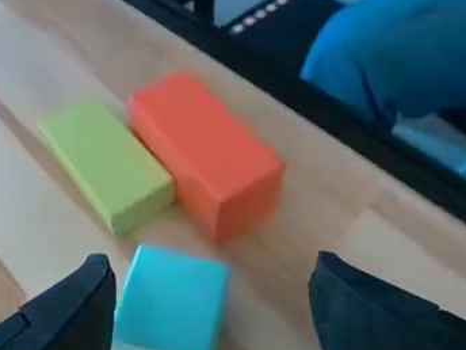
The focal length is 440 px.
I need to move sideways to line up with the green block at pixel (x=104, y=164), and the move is 3.6 cm left.
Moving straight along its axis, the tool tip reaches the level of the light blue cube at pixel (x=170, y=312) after 1.0 cm.
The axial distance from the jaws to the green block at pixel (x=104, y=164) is 7.1 cm.
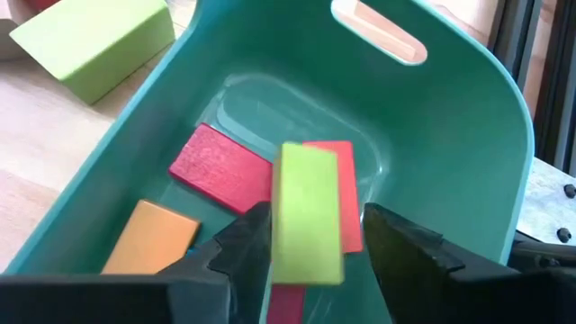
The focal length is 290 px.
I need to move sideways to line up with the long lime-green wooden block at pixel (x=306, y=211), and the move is 0.4 cm left.
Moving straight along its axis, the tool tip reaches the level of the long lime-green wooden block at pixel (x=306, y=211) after 0.8 cm.
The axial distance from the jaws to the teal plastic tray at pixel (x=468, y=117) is 3.3 cm.
